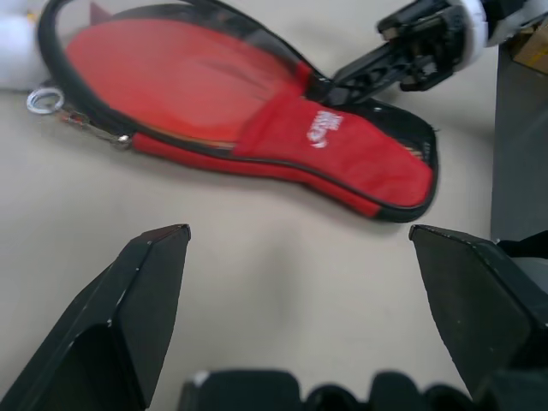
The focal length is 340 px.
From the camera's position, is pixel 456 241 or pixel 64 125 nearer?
pixel 456 241

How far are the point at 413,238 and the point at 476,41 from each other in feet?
0.62

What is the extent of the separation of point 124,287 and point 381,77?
228mm

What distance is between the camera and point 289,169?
0.640 ft

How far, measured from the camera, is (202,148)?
0.18 meters

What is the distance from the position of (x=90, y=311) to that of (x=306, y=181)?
15.3 cm

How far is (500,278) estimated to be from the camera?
67 millimetres

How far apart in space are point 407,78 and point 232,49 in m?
0.13

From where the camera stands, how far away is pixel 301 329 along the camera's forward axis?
15.2cm

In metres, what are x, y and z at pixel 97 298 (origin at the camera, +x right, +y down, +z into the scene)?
(-0.033, 0.017, 0.062)

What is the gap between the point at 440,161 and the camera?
0.840ft

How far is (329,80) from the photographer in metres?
0.24

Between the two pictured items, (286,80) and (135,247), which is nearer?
(135,247)

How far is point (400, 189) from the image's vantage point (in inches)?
8.18

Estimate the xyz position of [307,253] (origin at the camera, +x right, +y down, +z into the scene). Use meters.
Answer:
(0.018, 0.025, 0.177)

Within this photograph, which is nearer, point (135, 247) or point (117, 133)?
point (135, 247)

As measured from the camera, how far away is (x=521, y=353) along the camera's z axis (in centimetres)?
6.0
